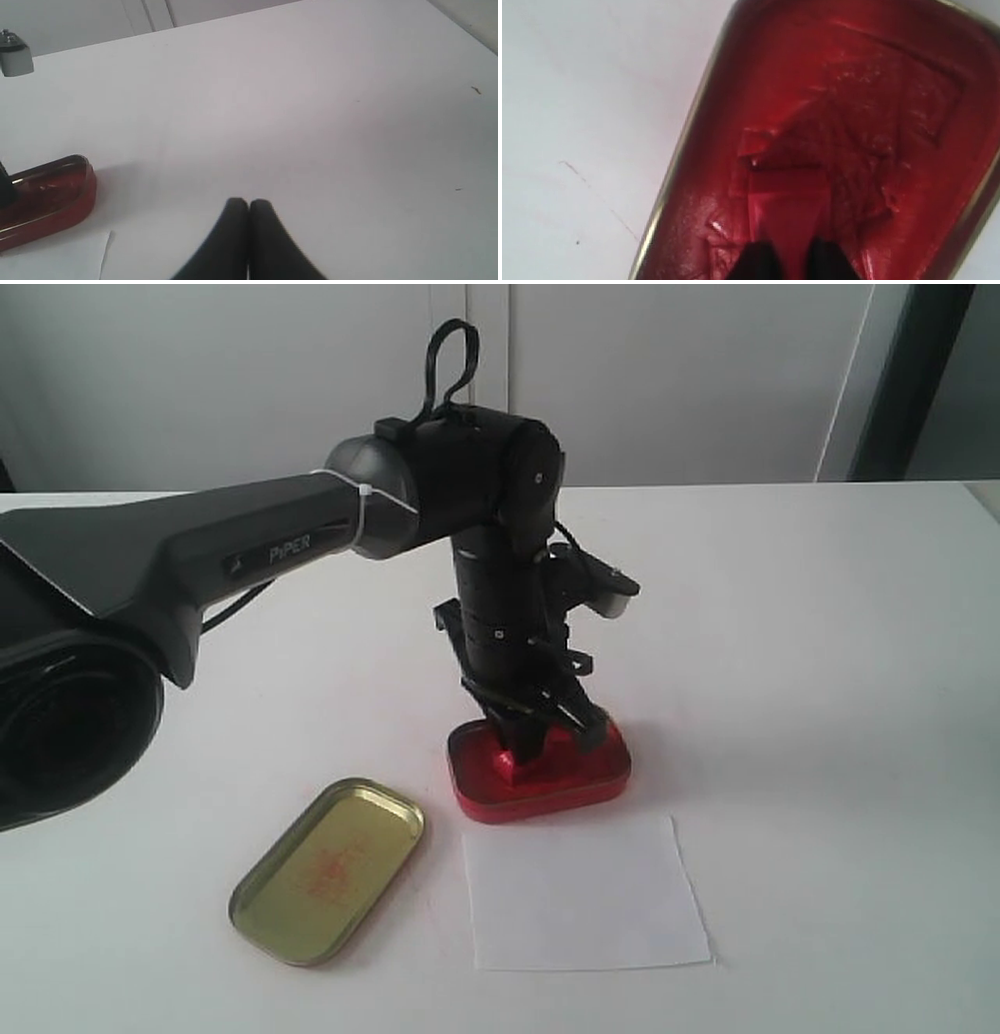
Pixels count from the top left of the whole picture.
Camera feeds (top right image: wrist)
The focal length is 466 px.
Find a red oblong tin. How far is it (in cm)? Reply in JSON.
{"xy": [843, 136], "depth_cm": 12.9}
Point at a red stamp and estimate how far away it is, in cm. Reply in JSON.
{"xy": [785, 212], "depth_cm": 11.5}
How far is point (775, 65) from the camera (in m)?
0.122
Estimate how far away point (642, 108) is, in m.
0.132
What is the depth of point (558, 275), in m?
0.147
